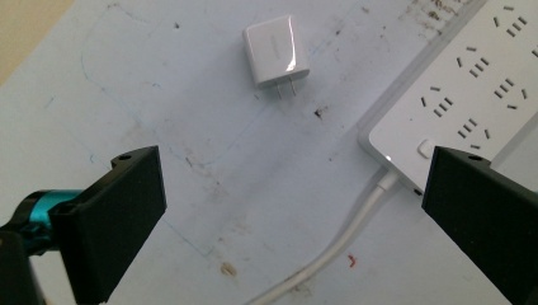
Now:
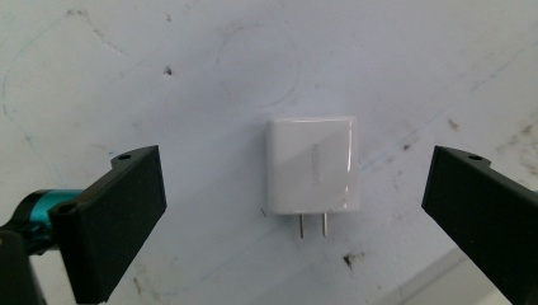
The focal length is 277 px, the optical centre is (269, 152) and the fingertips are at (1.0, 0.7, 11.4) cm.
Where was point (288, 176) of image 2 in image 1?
[260, 58]
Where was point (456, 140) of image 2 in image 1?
[369, 19]
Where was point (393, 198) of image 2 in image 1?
[338, 67]
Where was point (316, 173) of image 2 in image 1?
[277, 52]
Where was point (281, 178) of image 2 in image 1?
[256, 61]
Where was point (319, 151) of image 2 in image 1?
[275, 39]
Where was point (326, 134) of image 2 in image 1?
[276, 27]
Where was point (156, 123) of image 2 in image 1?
[177, 59]
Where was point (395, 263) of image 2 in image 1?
[349, 108]
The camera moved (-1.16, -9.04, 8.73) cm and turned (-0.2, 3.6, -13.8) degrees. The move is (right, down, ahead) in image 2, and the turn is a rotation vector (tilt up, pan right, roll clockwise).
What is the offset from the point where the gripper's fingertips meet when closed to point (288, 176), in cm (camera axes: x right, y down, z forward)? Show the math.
In image 1: (260, 58)
Lens distortion: small
With the camera's turn undone = (260, 58) rotated by (0.2, -3.6, 13.8) degrees = (266, 55)
Disparity in y = 55 - 176 = -121 px
Pixels from centre = 55 - 152 = -97 px
Depth = (focal length · move down - pixels from centre · move ahead) / disparity = (277 · (-9.04) - (-97) · 8.73) / (-121) = (-2504.08 - (-846.81)) / (-121) = -1657.27 / (-121) = 13.7 cm
Right of the camera = (x - centre x) · depth / focal length = (288 - 269) · 13.7 / 277 = 0.9 cm
Down from the camera = (y - centre y) · depth / focal length = (176 - 152) · 13.7 / 277 = 1.2 cm
Offset = (right, down, depth) - fingertips = (0.9, 1.2, 13.7) - (1.0, 0.7, 11.4) = (-0.1, 0.5, 2.3) cm
Between the fingers? no
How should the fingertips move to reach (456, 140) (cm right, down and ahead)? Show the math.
In image 1: (369, 19)
Lens distortion: small
With the camera's turn undone = (369, 19) rotated by (0.2, -3.6, 13.8) degrees = (378, 46)
Disparity in y = 46 - 140 = -94 px
Pixels from centre = 46 - 152 = -106 px
Depth = (focal length · move down - pixels from centre · move ahead) / disparity = (277 · (-9.04) - (-106) · 8.73) / (-94) = (-2504.08 - (-925.38)) / (-94) = -1578.7 / (-94) = 16.8 cm
Right of the camera ≈ 11.5 cm
Down from the camera ≈ -0.7 cm
Offset = (right, down, depth) - fingertips = (11.5, -0.7, 16.8) - (1.0, 0.7, 11.4) = (10.5, -1.4, 5.4) cm
Between the fingers? no
